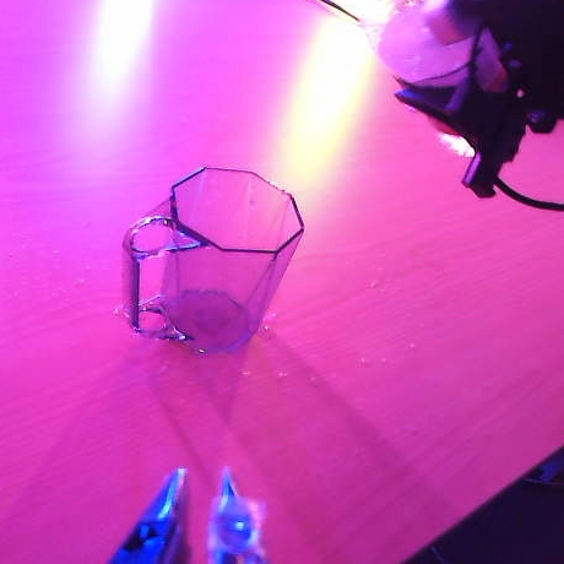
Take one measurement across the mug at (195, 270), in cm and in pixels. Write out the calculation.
Real size ≈ 12.4 cm
Edges: (164, 337), (244, 170)
Size in the image = √((244 − 164)² + (337 − 170)²) = 185 px
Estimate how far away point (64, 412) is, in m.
0.33
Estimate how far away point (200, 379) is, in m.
0.36
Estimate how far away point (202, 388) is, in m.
0.36
